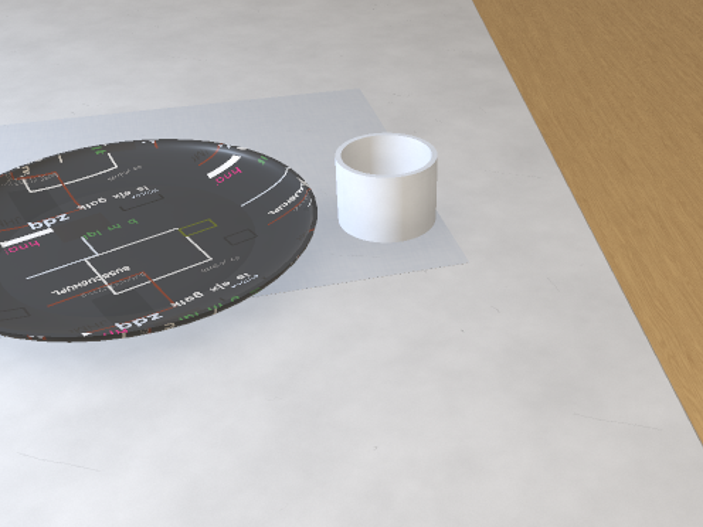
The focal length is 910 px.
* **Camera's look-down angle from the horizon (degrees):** 33 degrees
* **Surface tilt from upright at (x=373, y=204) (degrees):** 0 degrees
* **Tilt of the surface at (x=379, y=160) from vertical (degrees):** 0 degrees
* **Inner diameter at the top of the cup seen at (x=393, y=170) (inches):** 2.6 inches
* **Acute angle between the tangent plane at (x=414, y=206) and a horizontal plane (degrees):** 90 degrees
